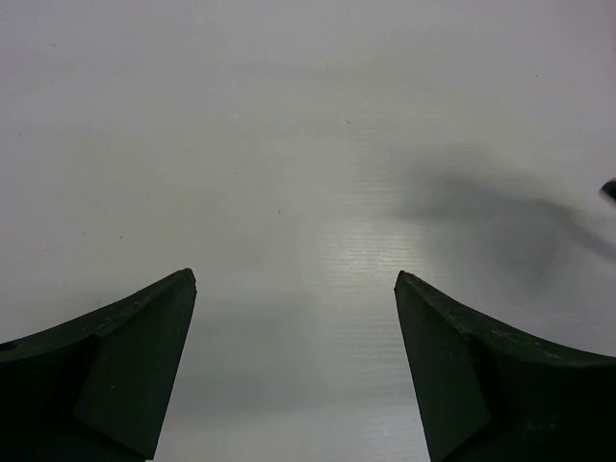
Please determine how far apart point <152, 434> and point <57, 67> are. I need it in m. No need to be exact. Reply in plain English.
Approximately 0.30 m.
i need the depth for point <152, 434>
I need it in m. No need to be exact. Reply in plain English.
Approximately 0.11 m.
Find the depth of point <45, 228>. I need it in m. No need to be exact. Reply in plain English.
0.28 m.
